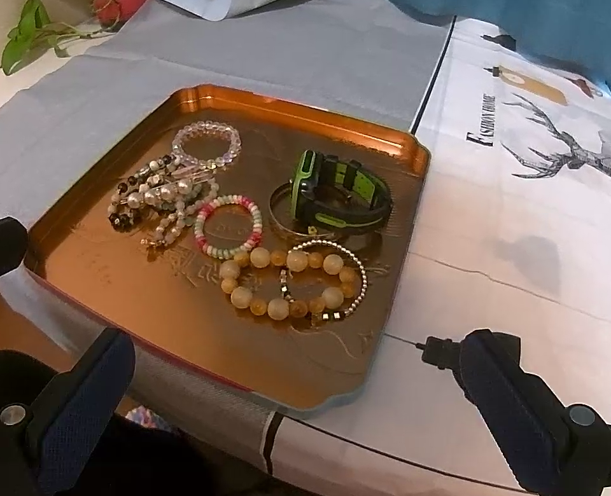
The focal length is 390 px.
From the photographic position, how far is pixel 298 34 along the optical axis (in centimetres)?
50.7

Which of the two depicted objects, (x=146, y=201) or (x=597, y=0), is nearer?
(x=146, y=201)

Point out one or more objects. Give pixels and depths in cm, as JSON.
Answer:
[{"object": "white printed table runner", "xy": [536, 231], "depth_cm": 27.7}]

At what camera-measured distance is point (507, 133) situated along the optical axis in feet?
1.197

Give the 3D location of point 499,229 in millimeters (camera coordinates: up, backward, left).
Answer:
(12, -276, -150)

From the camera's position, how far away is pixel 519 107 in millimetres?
407

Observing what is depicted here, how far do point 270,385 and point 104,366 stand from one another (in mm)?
126

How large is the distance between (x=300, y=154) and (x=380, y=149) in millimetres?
72

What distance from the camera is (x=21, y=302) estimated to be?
0.821 ft

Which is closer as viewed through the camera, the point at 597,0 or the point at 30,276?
the point at 30,276

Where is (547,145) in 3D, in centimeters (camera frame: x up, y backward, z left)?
(10.7, -36.0, -26.6)

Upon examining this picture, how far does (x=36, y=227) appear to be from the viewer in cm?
24.2

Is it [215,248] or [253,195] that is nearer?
[215,248]

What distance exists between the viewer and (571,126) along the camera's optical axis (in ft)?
1.289

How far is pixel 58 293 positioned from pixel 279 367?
148 mm

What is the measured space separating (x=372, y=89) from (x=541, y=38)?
1.150 ft

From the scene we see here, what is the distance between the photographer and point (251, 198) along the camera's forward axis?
28.8 cm

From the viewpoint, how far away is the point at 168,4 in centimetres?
54.0
